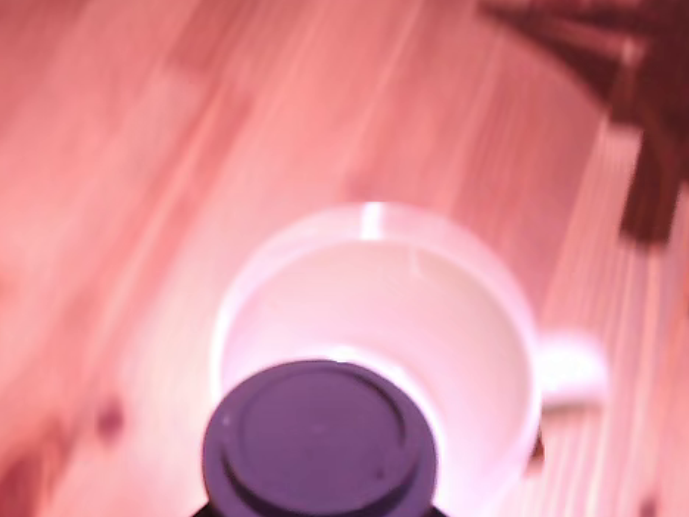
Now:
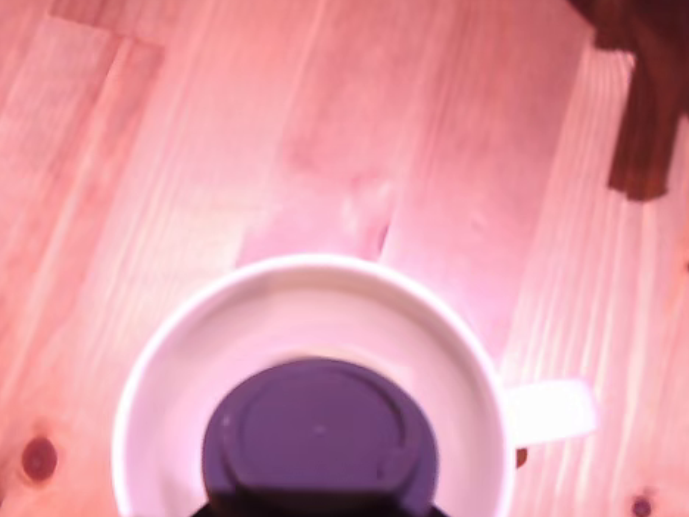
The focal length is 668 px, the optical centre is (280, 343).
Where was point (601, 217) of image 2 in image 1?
[612, 266]
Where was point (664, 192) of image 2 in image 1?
[667, 249]
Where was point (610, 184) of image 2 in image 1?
[620, 239]
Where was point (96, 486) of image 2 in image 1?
[159, 453]
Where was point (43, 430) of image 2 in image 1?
[117, 400]
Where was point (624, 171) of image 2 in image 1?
[633, 230]
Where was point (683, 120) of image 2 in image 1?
[683, 193]
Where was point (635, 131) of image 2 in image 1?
[642, 199]
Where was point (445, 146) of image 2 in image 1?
[482, 197]
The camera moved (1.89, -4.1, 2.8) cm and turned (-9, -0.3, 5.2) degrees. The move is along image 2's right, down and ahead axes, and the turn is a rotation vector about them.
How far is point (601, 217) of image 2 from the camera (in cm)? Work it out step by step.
Match in image 1: (612, 266)
Lens distortion: small
Corrected for the turn = (612, 266) rotated by (9, 0.3, -5.2) degrees = (615, 125)
Shift in y = 125 - 217 = -92 px
Pixels from centre = 125 - 343 = -218 px
Depth = (focal length × move down - pixels from centre × move ahead) / shift = (668 × (-4.1) - (-218) × 2.8) / (-92) = (-2738.8 - (-610.4)) / (-92) = -2128.4 / (-92) = 23.1 cm
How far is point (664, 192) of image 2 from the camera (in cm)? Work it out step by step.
Match in image 1: (667, 249)
Lens distortion: small
Corrected for the turn = (667, 249) rotated by (9, 0.3, -5.2) degrees = (672, 101)
Shift in y = 101 - 192 = -91 px
Pixels from centre = 101 - 343 = -242 px
Depth = (focal length × move down - pixels from centre × move ahead) / shift = (668 × (-4.1) - (-242) × 2.8) / (-91) = (-2738.8 - (-677.6)) / (-91) = -2061.2 / (-91) = 22.7 cm
